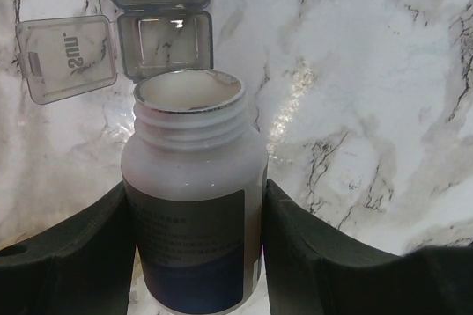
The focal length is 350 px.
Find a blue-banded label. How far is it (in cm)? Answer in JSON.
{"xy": [191, 242], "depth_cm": 10.6}
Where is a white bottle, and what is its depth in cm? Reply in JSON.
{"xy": [195, 154], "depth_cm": 9.8}
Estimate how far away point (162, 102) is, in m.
0.10
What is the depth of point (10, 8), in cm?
15.6
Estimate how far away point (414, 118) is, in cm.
17.5
